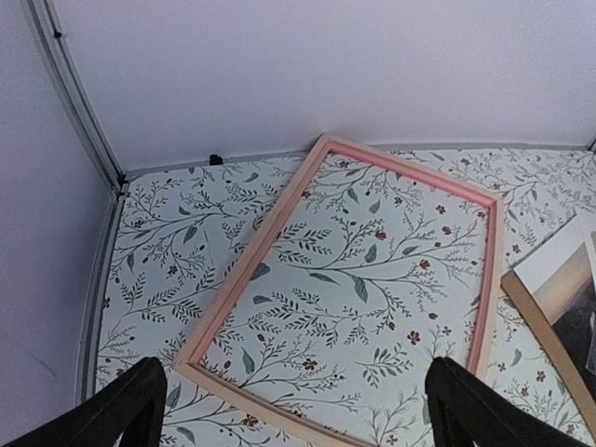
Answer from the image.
the spot at pixel (450, 114) observed depth = 0.514 m
the spot at pixel (372, 435) to the spot at pixel (354, 214) dist = 0.295 m
the spot at pixel (51, 382)–the spot at pixel (434, 390) distance = 0.423 m
